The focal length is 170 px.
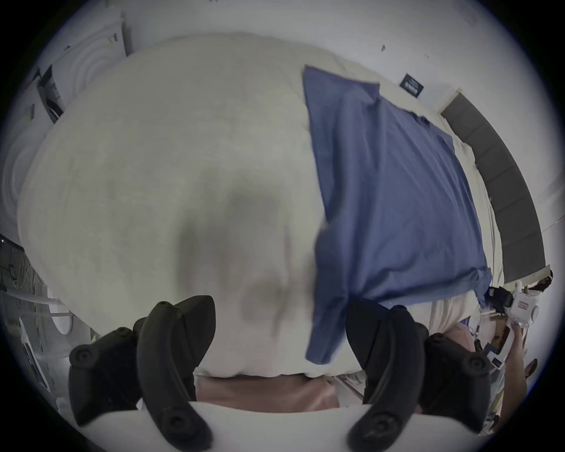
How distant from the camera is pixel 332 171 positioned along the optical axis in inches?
7.18

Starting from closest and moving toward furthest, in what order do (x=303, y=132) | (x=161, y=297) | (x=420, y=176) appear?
(x=161, y=297), (x=303, y=132), (x=420, y=176)

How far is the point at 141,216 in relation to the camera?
12.7cm

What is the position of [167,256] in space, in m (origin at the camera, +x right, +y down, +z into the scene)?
(-0.102, 0.027, 0.124)

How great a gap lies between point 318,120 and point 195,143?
0.562ft

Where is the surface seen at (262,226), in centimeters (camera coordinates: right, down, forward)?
(-1.8, 0.0, 14.8)

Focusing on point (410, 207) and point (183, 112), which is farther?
point (410, 207)

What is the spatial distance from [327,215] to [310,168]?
5.6cm

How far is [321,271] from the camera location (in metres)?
0.152

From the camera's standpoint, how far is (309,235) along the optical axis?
15.4 cm

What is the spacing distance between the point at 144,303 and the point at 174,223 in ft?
0.269

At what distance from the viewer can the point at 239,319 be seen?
0.122 meters

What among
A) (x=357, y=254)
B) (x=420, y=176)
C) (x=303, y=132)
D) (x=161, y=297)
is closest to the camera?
(x=161, y=297)

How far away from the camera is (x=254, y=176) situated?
0.528ft

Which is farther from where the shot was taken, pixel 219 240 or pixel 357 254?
pixel 357 254

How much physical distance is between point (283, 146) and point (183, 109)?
16.2 cm

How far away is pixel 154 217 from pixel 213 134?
11.5 cm

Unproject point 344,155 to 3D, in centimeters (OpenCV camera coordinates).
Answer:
(7.8, -9.0, 19.0)

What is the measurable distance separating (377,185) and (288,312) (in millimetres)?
184

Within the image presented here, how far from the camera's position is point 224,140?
0.167 meters

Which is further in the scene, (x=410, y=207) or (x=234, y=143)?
(x=410, y=207)

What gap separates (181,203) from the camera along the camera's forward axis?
139 millimetres

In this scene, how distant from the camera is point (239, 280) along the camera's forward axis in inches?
5.16
